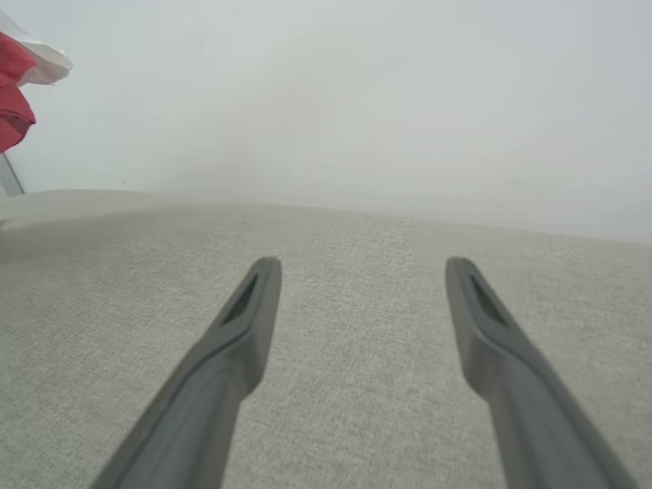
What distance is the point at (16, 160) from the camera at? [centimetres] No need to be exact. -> 91 cm.
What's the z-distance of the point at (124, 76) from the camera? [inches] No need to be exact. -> 26 in.
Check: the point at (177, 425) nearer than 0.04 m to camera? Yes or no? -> No.
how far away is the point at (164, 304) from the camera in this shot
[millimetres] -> 280 mm.
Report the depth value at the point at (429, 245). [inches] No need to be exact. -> 13 in.
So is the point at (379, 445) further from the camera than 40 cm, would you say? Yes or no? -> No.
